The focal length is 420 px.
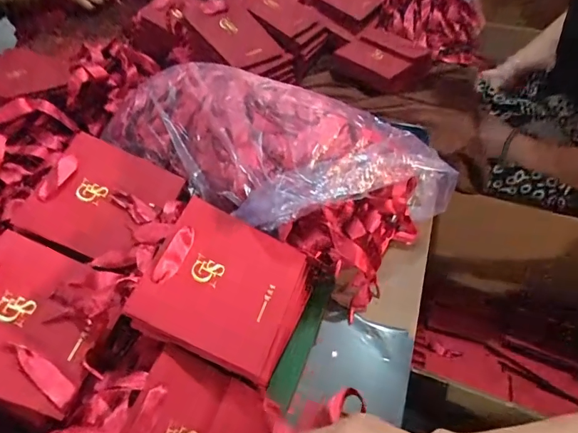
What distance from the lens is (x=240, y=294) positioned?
427 mm

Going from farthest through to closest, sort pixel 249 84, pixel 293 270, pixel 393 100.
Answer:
pixel 393 100 > pixel 249 84 > pixel 293 270

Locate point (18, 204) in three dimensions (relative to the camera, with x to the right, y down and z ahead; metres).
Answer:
(-0.299, -0.013, 0.465)

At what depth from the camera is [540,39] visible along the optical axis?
3.052 ft

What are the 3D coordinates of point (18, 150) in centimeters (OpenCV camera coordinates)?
(-35.6, -8.7, 55.4)

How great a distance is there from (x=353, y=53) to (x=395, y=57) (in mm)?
78

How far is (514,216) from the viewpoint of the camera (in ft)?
2.654

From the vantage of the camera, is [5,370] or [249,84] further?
[249,84]

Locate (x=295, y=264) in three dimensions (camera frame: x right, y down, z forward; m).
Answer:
(0.007, 0.053, 0.464)

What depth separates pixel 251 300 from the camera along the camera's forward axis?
0.428m

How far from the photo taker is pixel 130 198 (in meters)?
0.496

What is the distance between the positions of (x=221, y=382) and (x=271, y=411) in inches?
2.35

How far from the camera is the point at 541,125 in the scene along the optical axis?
813 millimetres

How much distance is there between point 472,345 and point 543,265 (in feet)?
0.716

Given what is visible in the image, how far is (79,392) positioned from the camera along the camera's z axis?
1.262 ft

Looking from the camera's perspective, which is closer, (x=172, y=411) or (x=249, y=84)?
(x=172, y=411)

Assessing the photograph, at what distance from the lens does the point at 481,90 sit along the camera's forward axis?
845 millimetres

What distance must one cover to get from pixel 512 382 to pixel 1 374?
75.6 cm

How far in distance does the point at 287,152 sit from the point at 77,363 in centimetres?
29.9

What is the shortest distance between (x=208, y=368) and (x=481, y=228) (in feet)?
2.134

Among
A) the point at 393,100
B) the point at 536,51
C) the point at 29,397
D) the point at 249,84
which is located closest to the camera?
the point at 29,397

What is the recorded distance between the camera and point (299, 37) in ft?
2.581
